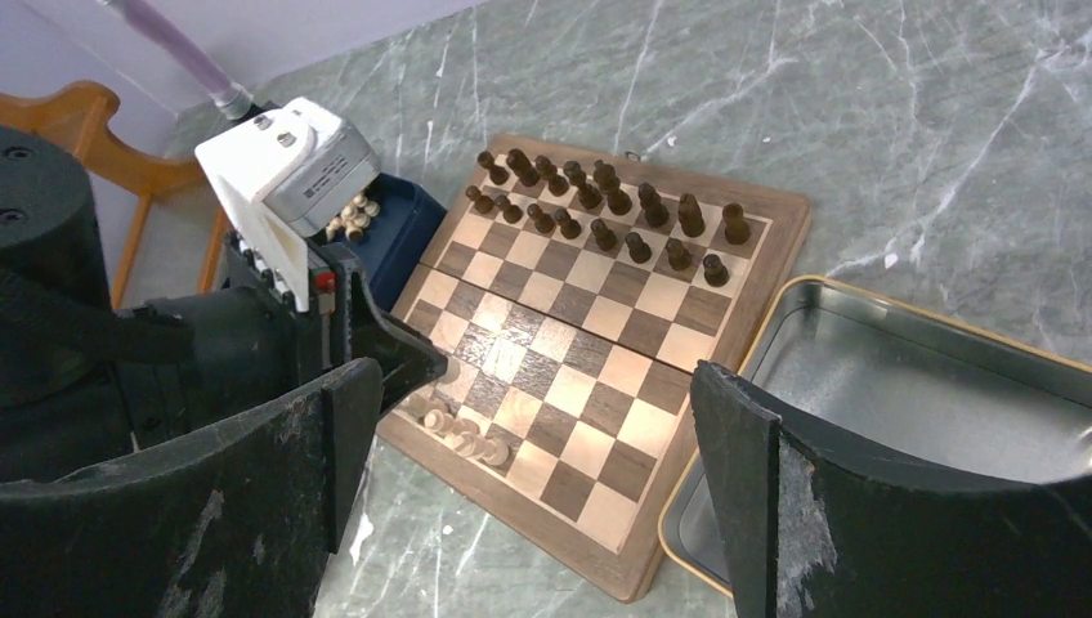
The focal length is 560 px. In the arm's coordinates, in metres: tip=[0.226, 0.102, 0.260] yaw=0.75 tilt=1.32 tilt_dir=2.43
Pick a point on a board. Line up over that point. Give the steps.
Board: at (574, 328)
Spot straight below the gripper: (701, 484)
Gap right in the image ≈ -0.077 m
Gap up in the image ≈ 0.110 m
Image right, in the arm's axes = (cos(yaw), sin(yaw)) = (cos(0.75), sin(0.75)) = (0.732, 0.682)
Image up, in the arm's axes = (-sin(yaw), cos(yaw)) = (-0.682, 0.732)
Move = gap right × image right + gap up × image up = -0.077 × (0.732, 0.682) + 0.110 × (-0.682, 0.732) = (-0.131, 0.028) m
Goal = tip + move = (0.226, 0.102) + (-0.131, 0.028) = (0.095, 0.130) m
Length of the move = √((-0.131)² + 0.028²) = 0.134 m
Lined up to begin with (within 0.02 m)? 0.134 ≥ 0.02, so no
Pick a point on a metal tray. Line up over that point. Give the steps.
Metal tray: at (961, 398)
Spot straight below the gripper: (701, 484)
Gap right in the image ≈ 0.152 m
Gap up in the image ≈ 0.040 m
Image right, in the arm's axes = (cos(yaw), sin(yaw)) = (cos(0.75), sin(0.75)) = (0.732, 0.682)
Image up, in the arm's axes = (-sin(yaw), cos(yaw)) = (-0.682, 0.732)
Move = gap right × image right + gap up × image up = 0.152 × (0.732, 0.682) + 0.040 × (-0.682, 0.732) = (0.084, 0.133) m
Goal = tip + move = (0.226, 0.102) + (0.084, 0.133) = (0.310, 0.235) m
Length of the move = √(0.084² + 0.133²) = 0.157 m
Lined up to begin with (within 0.02 m)? 0.157 ≥ 0.02, so no
